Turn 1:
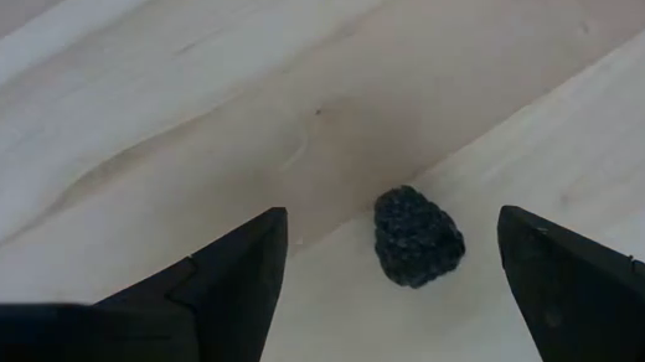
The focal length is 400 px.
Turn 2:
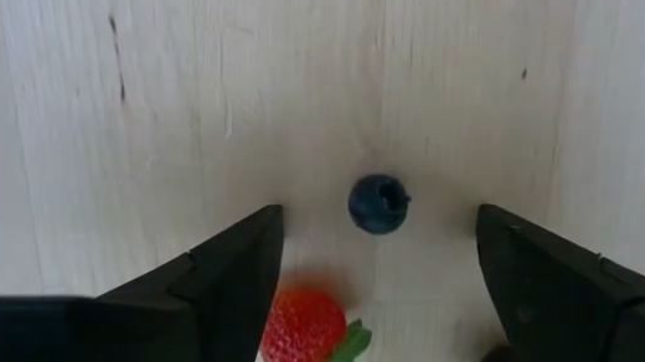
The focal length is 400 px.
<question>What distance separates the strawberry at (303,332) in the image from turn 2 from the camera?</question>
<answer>The strawberry at (303,332) in the image from turn 2 sits about 10.1 centimeters away.</answer>
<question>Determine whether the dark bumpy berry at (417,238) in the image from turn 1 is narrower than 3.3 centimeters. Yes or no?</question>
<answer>yes</answer>
